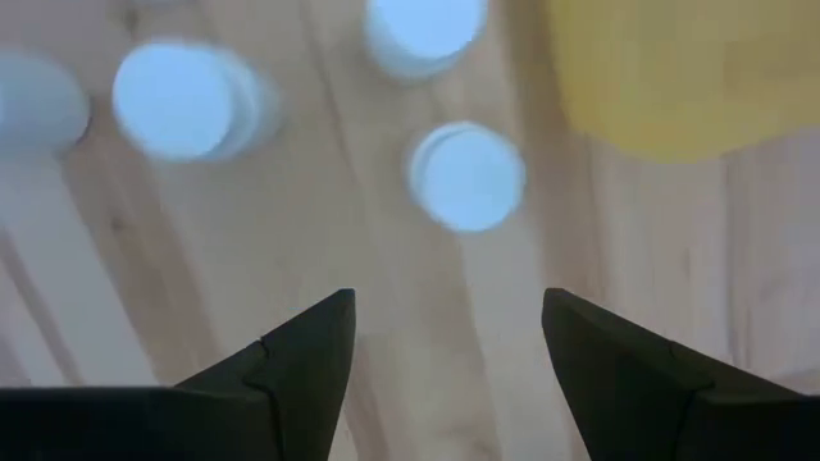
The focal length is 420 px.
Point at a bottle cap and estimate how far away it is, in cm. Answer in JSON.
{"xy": [467, 176], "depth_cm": 14.2}
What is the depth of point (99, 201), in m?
0.198
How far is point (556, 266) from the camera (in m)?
0.232
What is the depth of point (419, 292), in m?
0.227
